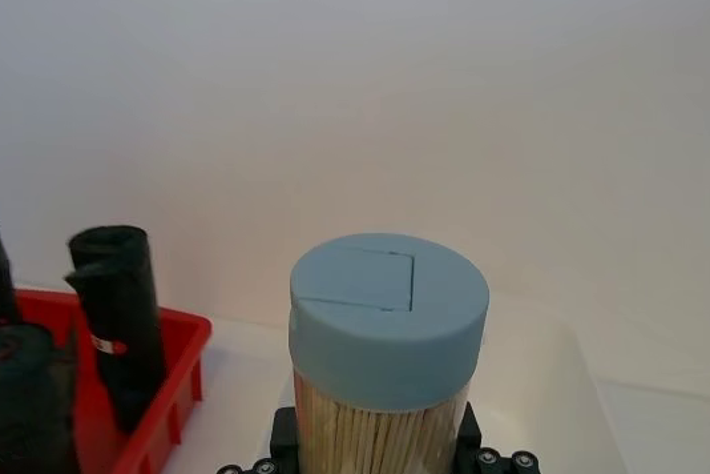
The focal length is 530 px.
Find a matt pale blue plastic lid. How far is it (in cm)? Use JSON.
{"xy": [387, 313], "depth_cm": 11.0}
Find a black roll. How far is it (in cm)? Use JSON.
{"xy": [113, 276], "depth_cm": 32.1}
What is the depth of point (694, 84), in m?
0.380
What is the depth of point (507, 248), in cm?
46.4
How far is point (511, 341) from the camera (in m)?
0.419
